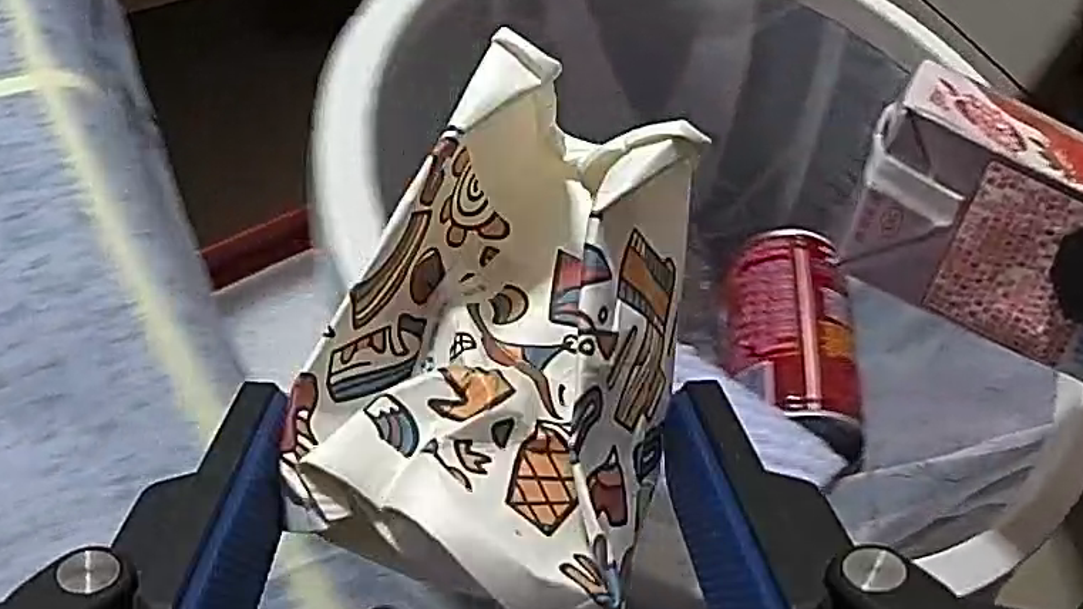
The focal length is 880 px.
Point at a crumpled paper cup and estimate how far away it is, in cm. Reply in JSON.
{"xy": [501, 330], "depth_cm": 10.9}
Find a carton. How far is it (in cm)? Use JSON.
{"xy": [1005, 215], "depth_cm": 14.4}
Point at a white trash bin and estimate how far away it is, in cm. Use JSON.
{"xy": [353, 87], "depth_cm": 21.7}
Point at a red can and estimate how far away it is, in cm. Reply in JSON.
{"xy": [790, 316], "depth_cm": 30.0}
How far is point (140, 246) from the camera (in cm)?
18.3
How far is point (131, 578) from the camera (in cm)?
7.5
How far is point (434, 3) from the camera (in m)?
0.25
